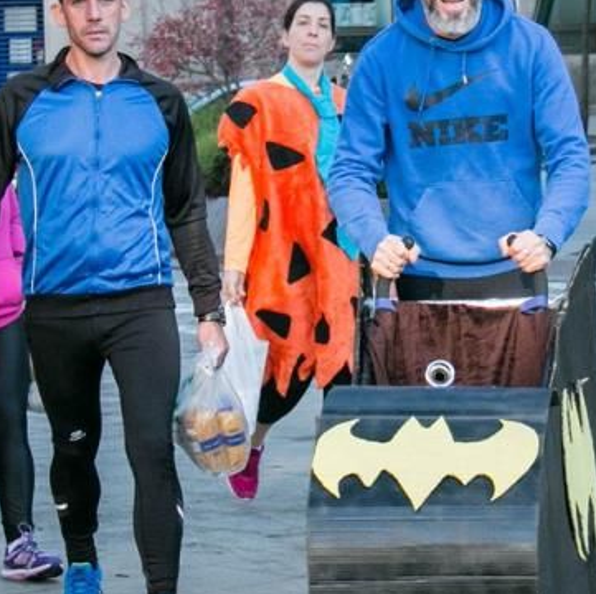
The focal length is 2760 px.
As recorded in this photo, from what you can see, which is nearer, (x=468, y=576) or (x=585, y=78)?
(x=468, y=576)

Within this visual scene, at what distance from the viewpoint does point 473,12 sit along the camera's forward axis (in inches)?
261

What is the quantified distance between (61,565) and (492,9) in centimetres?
287

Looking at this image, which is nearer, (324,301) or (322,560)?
(322,560)

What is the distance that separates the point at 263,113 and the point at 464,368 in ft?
11.8

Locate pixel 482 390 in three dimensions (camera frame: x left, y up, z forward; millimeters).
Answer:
(-404, -204, 6036)

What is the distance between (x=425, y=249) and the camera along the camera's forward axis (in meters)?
6.68

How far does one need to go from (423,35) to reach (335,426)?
1.16m

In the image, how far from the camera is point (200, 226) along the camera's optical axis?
7653 millimetres

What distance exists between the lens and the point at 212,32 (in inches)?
1227

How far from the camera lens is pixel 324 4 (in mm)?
9939

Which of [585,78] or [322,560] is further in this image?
[585,78]

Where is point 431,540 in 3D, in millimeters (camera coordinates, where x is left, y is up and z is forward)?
(-281, -511, 5797)

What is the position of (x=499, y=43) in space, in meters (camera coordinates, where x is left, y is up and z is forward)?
(-0.49, 0.61, 6.68)

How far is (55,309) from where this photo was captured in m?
7.47

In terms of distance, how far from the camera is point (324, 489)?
19.4 feet

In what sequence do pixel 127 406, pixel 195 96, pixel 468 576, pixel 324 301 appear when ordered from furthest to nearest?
pixel 195 96 > pixel 324 301 > pixel 127 406 > pixel 468 576

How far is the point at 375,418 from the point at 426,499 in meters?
0.25

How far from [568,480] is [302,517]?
3718 mm

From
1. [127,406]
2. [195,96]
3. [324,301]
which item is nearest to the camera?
[127,406]

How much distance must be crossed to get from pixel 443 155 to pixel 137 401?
1.25m

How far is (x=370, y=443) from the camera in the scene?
5.95 m

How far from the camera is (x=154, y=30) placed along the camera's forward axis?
32957 mm
